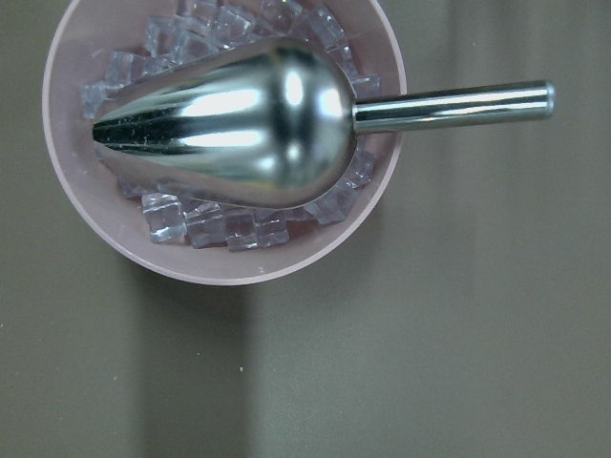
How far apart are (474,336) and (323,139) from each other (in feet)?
0.691

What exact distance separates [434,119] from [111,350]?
292 millimetres

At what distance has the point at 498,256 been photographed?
1.117 feet

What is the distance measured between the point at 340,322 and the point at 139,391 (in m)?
0.166

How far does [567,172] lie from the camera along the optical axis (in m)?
0.338

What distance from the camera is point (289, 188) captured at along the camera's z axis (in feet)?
0.789

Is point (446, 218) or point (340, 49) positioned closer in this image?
point (340, 49)

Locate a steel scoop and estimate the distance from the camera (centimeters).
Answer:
(240, 125), 23.1 centimeters

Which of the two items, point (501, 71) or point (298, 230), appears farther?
point (501, 71)

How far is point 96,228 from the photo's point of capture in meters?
0.244

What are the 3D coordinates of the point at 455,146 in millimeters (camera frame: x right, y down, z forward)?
(114, -62, 339)

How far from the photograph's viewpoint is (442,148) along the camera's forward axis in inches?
13.35

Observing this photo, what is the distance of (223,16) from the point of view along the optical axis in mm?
279

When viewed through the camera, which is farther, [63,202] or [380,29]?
[63,202]

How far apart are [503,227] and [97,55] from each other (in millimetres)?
306

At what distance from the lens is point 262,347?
34.4 centimetres

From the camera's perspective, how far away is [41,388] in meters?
0.347

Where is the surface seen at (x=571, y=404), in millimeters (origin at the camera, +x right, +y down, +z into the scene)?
(206, 138, 343)
